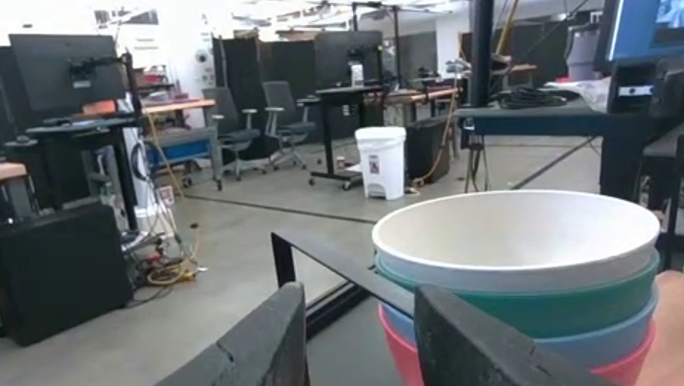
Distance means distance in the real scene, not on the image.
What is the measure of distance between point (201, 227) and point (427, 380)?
4.029 meters

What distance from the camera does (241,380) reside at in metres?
0.061

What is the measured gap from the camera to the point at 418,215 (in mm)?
343

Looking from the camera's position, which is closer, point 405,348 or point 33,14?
point 405,348

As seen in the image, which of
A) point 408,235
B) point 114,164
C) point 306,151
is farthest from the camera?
point 306,151

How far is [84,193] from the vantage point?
9.209 ft

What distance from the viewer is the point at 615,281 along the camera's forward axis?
23.3 centimetres

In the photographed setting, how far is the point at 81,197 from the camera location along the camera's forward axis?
2798mm

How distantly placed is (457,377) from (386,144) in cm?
398.9

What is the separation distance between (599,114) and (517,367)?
1098mm

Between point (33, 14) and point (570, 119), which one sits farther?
point (33, 14)

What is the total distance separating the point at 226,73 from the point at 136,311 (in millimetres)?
2954

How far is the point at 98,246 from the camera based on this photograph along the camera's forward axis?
2531 mm

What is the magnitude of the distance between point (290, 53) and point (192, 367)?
5197mm

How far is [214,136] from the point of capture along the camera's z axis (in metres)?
4.587

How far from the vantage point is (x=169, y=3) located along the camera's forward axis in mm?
5023

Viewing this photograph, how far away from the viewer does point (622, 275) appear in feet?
0.770

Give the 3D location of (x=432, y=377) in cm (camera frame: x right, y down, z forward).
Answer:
(1.7, 3.6, 9.2)

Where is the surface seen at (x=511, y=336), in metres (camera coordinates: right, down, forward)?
(0.027, 0.023, 0.078)

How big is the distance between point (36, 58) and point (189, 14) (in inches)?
125.38

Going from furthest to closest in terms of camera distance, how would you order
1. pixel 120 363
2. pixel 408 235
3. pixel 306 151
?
1. pixel 306 151
2. pixel 120 363
3. pixel 408 235

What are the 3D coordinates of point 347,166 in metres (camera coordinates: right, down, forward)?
(0.052, -0.264, 4.896)

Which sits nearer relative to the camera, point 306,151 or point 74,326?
point 74,326
